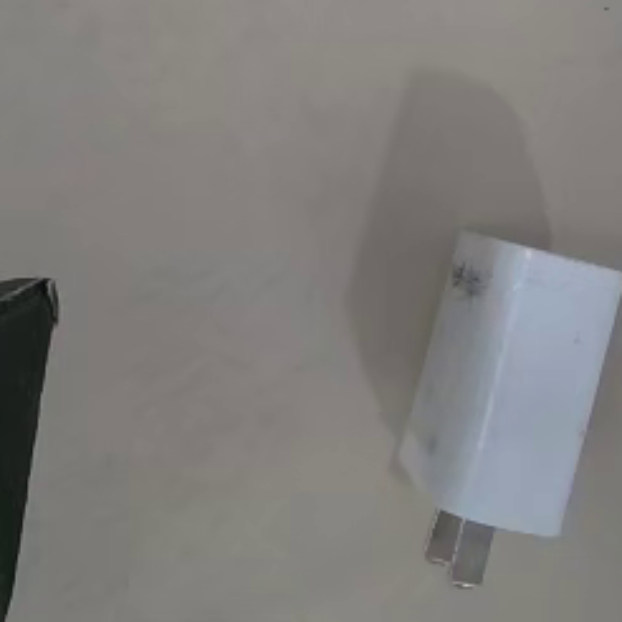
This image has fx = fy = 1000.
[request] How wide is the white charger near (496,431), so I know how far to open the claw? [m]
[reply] 0.032 metres
